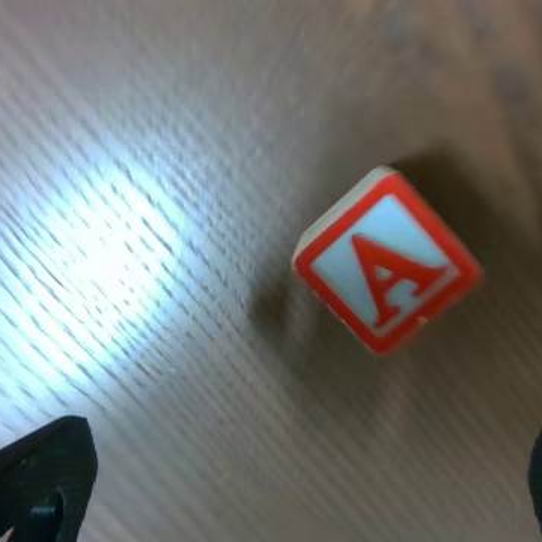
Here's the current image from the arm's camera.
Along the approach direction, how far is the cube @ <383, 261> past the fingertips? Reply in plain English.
The forward offset of the cube @ <383, 261> from the gripper's fingertips along the approach axis is 23 millimeters.

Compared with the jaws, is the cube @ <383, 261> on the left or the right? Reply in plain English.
Aligning the TCP with the cube @ <383, 261> requires a shift to the right.

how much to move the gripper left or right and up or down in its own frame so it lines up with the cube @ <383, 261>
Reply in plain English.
To center the cube @ <383, 261> on the tool axis, the gripper moves 17 millimeters right and 29 millimeters up.

